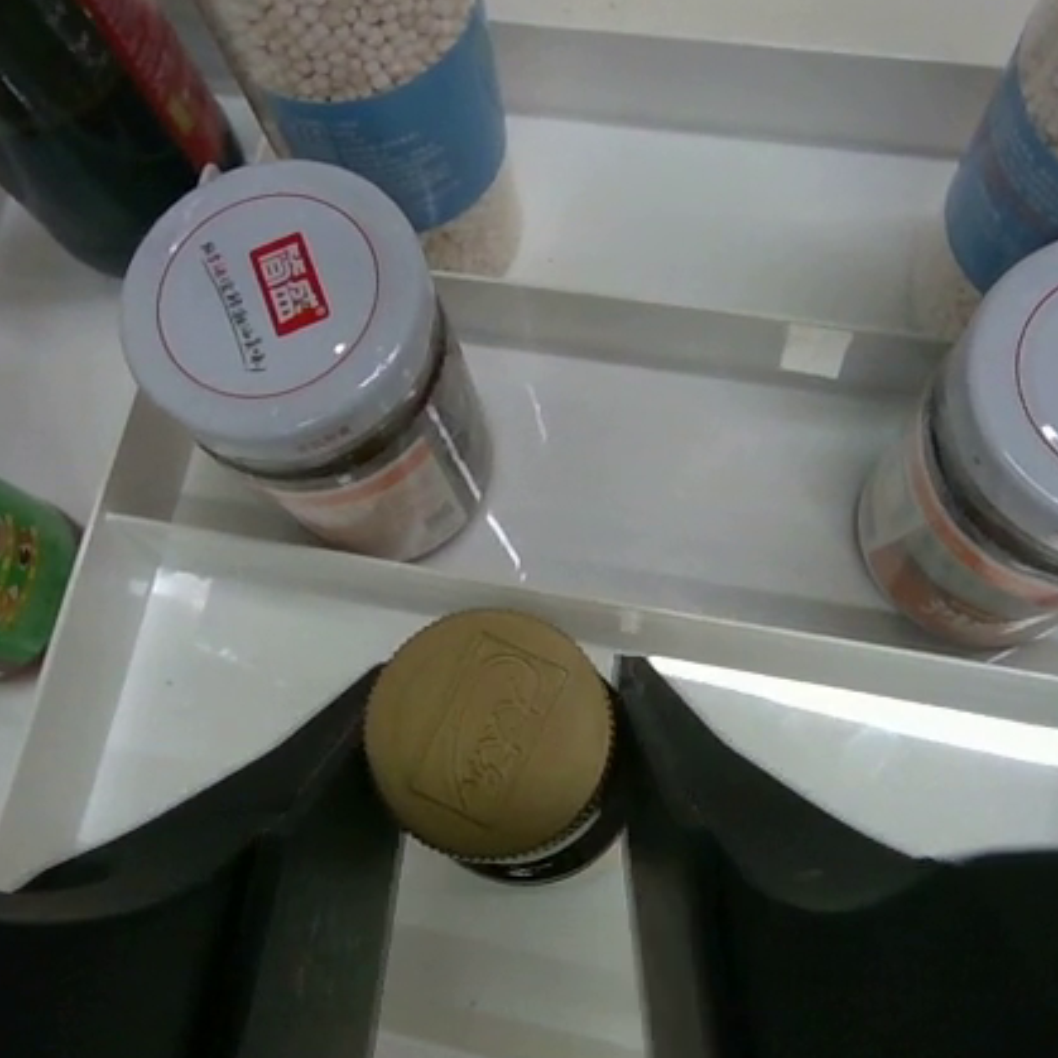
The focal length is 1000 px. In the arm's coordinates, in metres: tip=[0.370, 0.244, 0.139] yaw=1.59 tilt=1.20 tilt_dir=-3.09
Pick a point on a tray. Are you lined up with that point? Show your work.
Tray: pixel (695, 337)
Spot straight below the gripper: (512, 683)
Offset right in the picture ≈ 0.037 m
Offset up in the picture ≈ 0.111 m
Picture right, in the arm's axes = (cos(yaw), sin(yaw)) = (cos(1.59), sin(1.59)) = (-0.019, 1.000)
Picture up, in the arm's axes = (-sin(yaw), cos(yaw)) = (-1.000, -0.019)
Move = offset right × picture right + offset up × picture up = 0.037 × (-0.019, 1.000) + 0.111 × (-1.000, -0.019) = (-0.112, 0.035) m
Goal = tip + move = (0.370, 0.244) + (-0.112, 0.035) = (0.258, 0.279) m
Length of the move = √((-0.112)² + 0.035²) = 0.117 m
Lined up (within 0.02 m)? 0.117 ≥ 0.02, so no
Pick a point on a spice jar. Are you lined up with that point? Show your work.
Spice jar: pixel (357, 51)
Spot straight below the gripper: (512, 683)
Offset right in the picture ≈ -0.031 m
Offset up in the picture ≈ 0.128 m
Picture right, in the arm's axes = (cos(yaw), sin(yaw)) = (cos(1.59), sin(1.59)) = (-0.019, 1.000)
Picture up, in the arm's axes = (-sin(yaw), cos(yaw)) = (-1.000, -0.019)
Move = offset right × picture right + offset up × picture up = -0.031 × (-0.019, 1.000) + 0.128 × (-1.000, -0.019) = (-0.127, -0.033) m
Goal = tip + move = (0.370, 0.244) + (-0.127, -0.033) = (0.243, 0.211) m
Length of the move = √((-0.127)² + (-0.033)²) = 0.131 m
Lined up (within 0.02 m)? 0.131 ≥ 0.02, so no
